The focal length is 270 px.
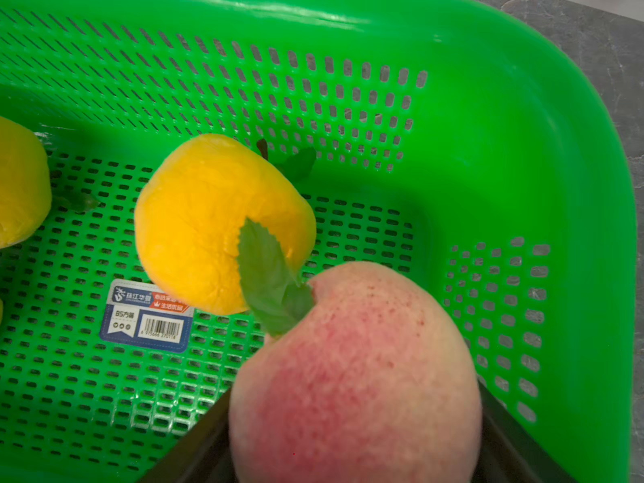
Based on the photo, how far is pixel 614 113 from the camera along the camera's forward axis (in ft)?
0.538

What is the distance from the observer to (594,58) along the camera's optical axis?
0.170 m

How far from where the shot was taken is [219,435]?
0.076 m

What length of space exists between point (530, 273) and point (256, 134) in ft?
0.463

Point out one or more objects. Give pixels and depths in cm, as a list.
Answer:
- basket (505, 145): 9.4 cm

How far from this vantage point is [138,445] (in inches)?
6.88

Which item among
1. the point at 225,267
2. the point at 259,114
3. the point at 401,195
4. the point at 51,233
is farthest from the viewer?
the point at 51,233

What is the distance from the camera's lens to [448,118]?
0.107 metres

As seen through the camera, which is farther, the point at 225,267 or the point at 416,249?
the point at 416,249

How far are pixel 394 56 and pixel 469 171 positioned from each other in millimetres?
56

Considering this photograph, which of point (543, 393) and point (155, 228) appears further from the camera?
point (155, 228)

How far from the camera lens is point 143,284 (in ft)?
0.596

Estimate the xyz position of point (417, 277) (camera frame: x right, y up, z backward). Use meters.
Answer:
(0.059, -0.021, -0.162)

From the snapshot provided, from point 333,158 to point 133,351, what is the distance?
16.1 cm

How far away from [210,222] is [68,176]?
0.144 m

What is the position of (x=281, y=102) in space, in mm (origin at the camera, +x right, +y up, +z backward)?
(-17, 59, -126)

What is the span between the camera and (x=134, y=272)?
183 millimetres

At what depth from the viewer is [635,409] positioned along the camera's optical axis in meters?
0.146
